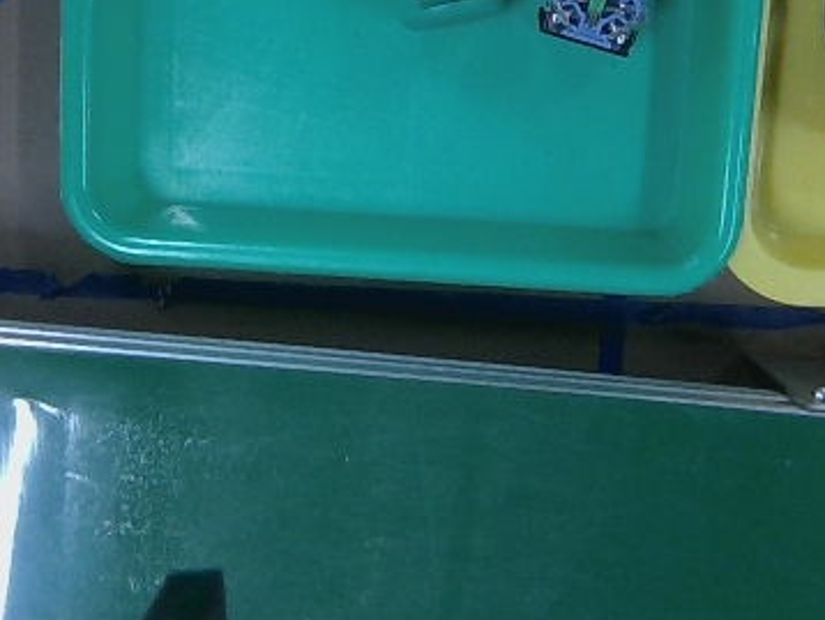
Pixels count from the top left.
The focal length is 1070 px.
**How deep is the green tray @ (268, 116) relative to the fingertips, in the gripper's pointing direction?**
The green tray @ (268, 116) is 26.1 cm ahead.

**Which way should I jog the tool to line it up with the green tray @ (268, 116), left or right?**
Left.

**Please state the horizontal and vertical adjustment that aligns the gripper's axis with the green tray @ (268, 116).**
It's 8.9 cm to the left and 6.3 cm up.

